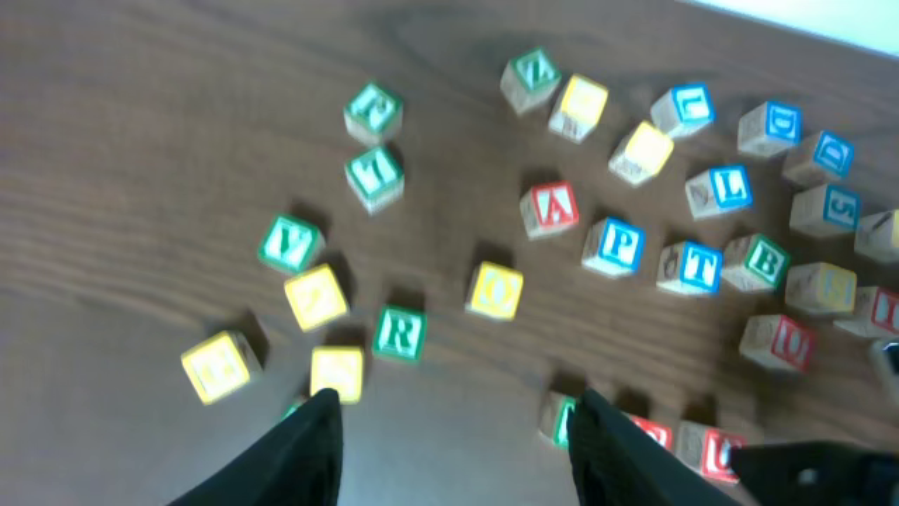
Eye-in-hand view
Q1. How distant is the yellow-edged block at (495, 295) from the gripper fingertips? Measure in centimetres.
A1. About 20.7 centimetres from the yellow-edged block at (495, 295).

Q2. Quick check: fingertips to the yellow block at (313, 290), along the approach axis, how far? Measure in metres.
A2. Something like 0.174 metres.

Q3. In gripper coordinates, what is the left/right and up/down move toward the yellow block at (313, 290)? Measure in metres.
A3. It's 0.086 metres left and 0.074 metres down in the gripper's frame.

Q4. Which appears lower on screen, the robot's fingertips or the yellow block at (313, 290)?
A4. In the picture, the robot's fingertips appear lower than the yellow block at (313, 290).

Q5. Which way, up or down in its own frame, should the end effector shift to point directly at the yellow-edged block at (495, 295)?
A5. It's down.

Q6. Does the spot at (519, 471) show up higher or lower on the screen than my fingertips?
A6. In the picture, the spot at (519, 471) appears lower than the fingertips.

